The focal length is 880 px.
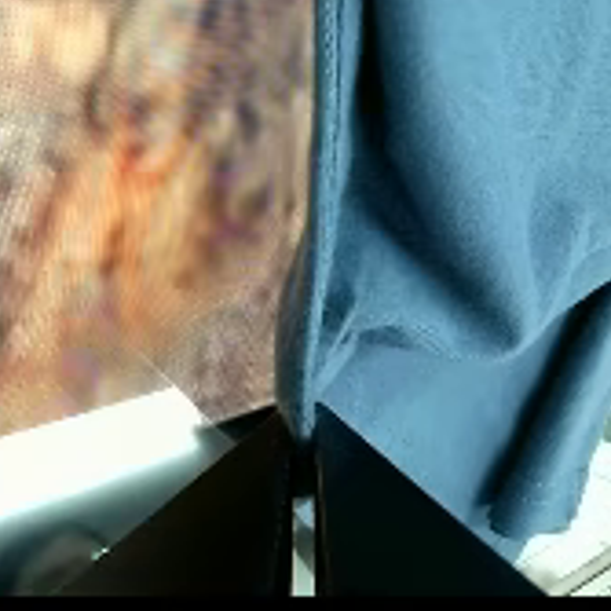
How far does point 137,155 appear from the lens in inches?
6.45

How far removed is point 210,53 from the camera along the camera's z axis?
163 millimetres

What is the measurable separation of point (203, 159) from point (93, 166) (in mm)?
23

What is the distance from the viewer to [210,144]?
0.566 feet

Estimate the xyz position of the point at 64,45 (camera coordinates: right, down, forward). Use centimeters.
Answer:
(-4.0, -4.3, 14.6)

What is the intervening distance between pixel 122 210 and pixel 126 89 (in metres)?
0.023

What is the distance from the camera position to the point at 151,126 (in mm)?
163

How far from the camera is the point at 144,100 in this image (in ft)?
0.523

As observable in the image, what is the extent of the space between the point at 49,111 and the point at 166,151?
2.5 centimetres

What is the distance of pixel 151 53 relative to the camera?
0.511 ft

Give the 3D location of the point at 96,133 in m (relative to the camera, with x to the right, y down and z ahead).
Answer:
(-0.037, -0.031, 0.157)

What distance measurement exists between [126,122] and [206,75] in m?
0.018

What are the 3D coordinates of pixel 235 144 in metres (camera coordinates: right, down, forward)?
(-0.014, -0.032, 0.176)

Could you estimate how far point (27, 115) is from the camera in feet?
0.485

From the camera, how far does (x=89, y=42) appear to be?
148mm

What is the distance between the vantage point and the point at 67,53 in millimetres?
147
